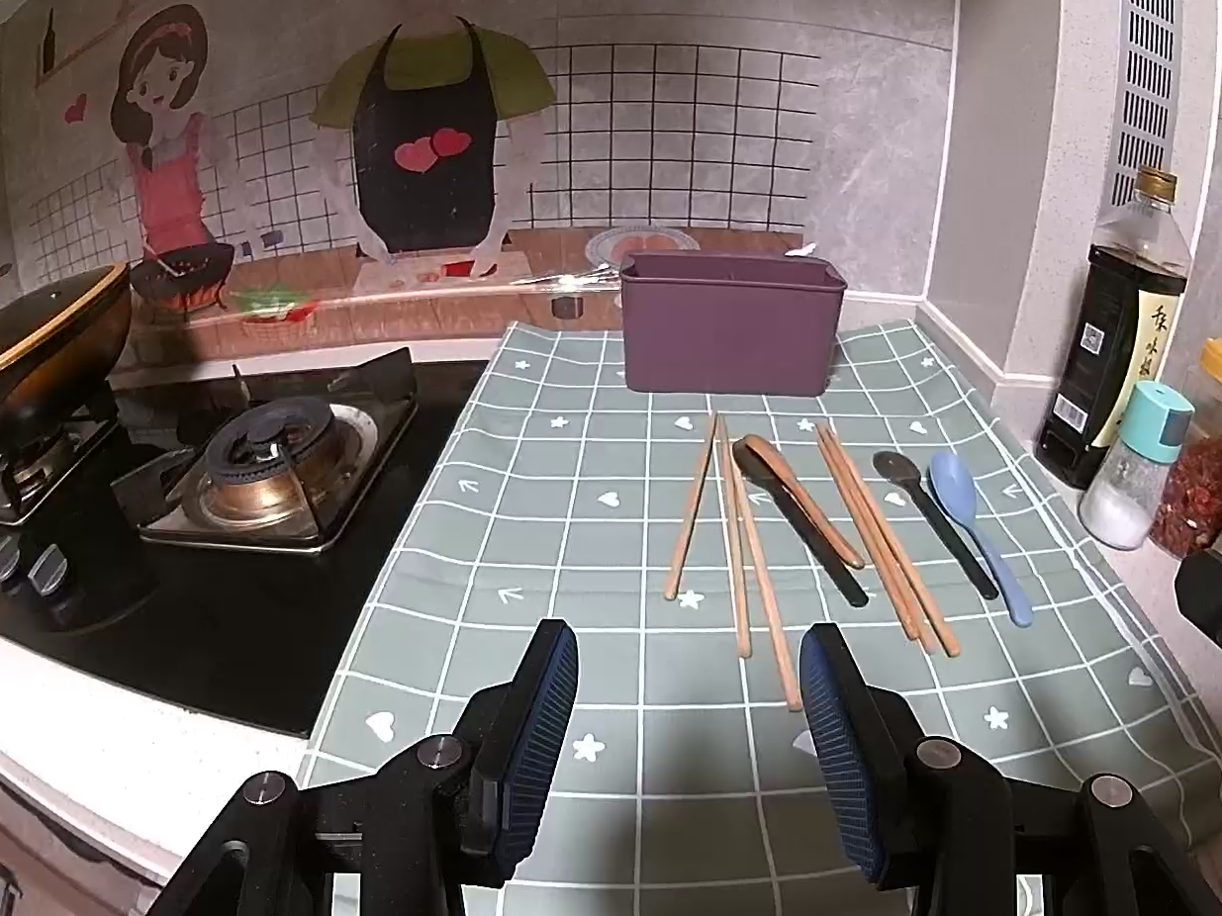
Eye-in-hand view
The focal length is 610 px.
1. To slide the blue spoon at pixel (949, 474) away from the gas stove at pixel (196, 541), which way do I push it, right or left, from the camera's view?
right
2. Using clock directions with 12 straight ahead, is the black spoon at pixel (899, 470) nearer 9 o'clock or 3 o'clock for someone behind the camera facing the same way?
3 o'clock
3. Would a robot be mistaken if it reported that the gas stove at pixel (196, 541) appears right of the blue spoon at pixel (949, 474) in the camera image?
yes
